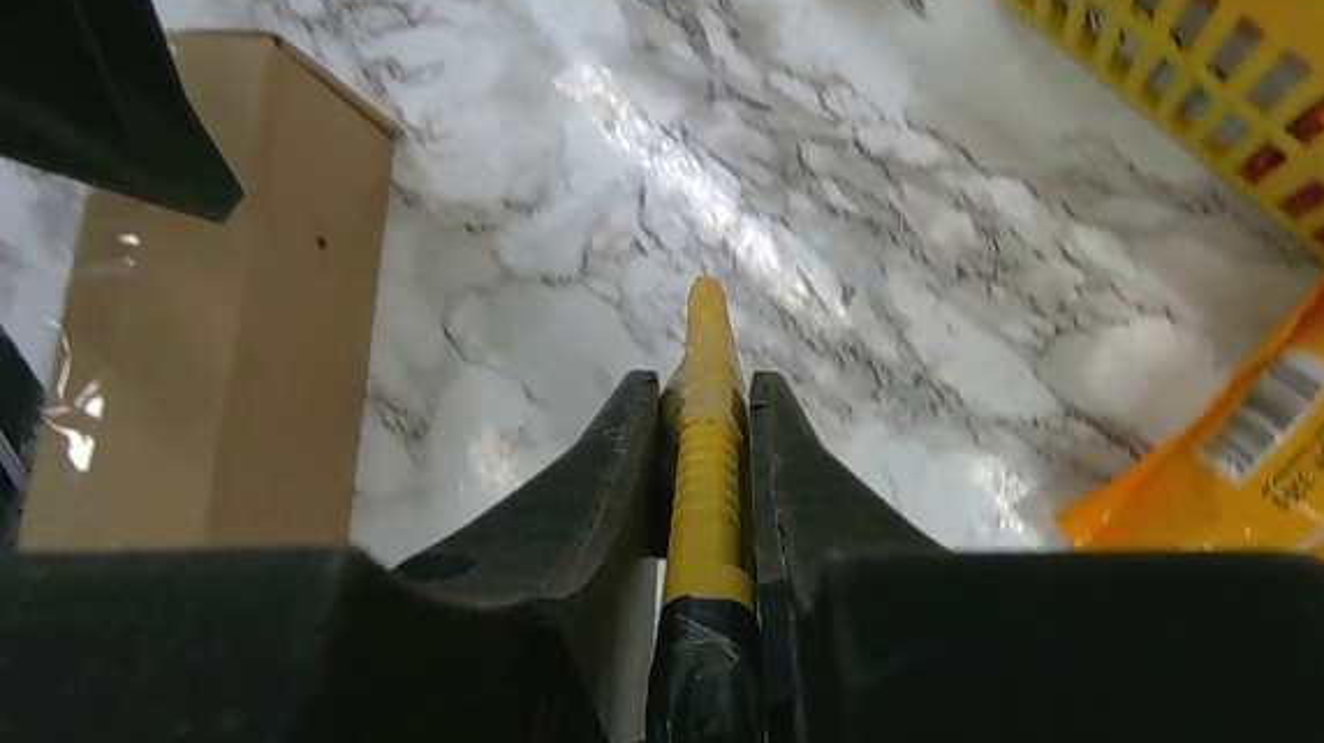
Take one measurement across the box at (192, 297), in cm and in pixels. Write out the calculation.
Real size ~ 10.3 cm
Opposite edges: (70, 283), (371, 319)
Apparent size = sqrt((371 - 70)**2 + (319 - 283)**2) = 303 px
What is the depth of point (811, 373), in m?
0.345
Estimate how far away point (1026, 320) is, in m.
0.339
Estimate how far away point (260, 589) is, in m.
0.034
